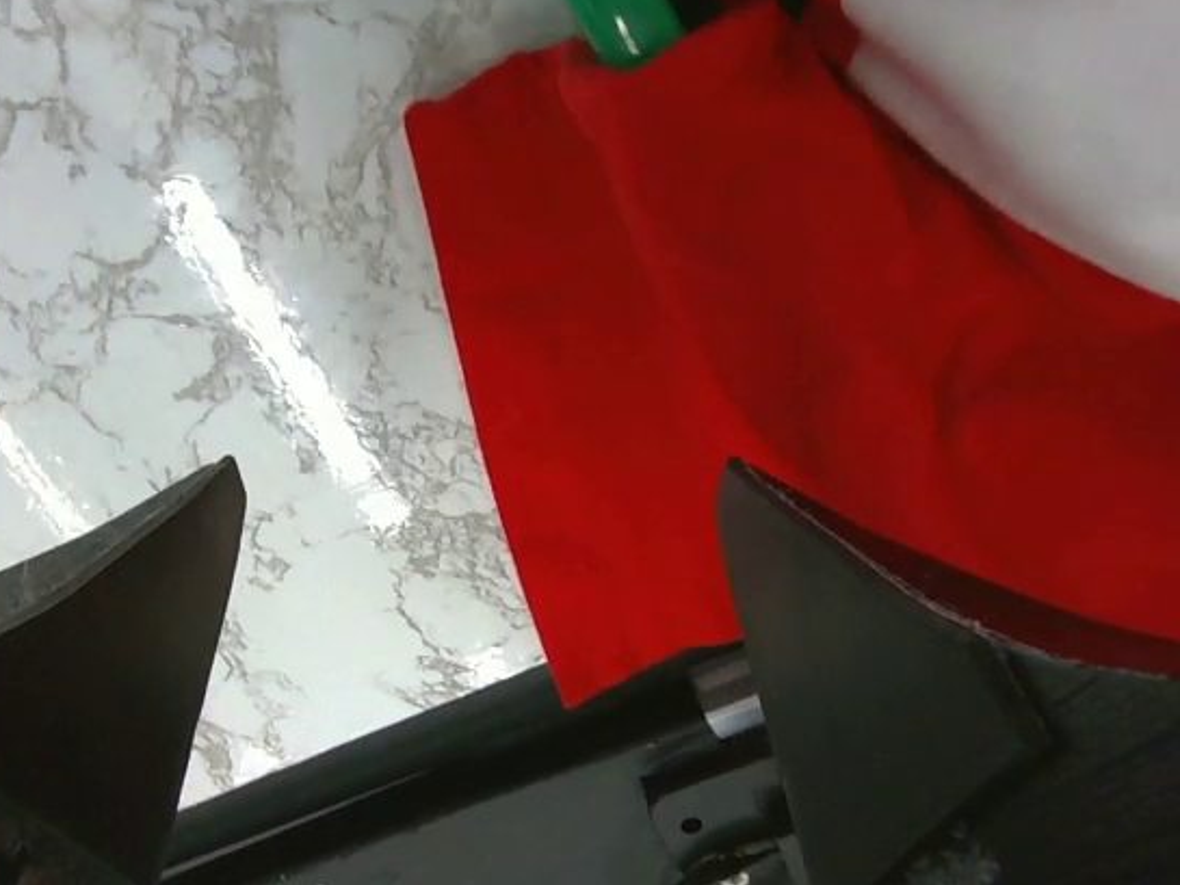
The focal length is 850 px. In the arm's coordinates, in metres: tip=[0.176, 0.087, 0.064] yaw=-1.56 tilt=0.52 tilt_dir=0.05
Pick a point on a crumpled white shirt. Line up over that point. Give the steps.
Crumpled white shirt: at (1033, 44)
Where the gripper would land: (483, 385)
Error right in the picture ≈ 0.071 m
Error up in the picture ≈ 0.073 m
Picture right, in the arm's axes = (cos(yaw), sin(yaw)) = (cos(-1.56), sin(-1.56)) = (0.011, -1.000)
Picture up, in the arm's axes = (-sin(yaw), cos(yaw)) = (1.000, 0.011)
Move = error right × picture right + error up × picture up = 0.071 × (0.011, -1.000) + 0.073 × (1.000, 0.011) = (0.074, -0.070) m
New position = tip + move = (0.176, 0.087) + (0.074, -0.070) = (0.250, 0.017) m
Length of the move = √(0.074² + (-0.070)²) = 0.102 m
Already lined up (within 0.02 m)? 0.102 ≥ 0.02, so no
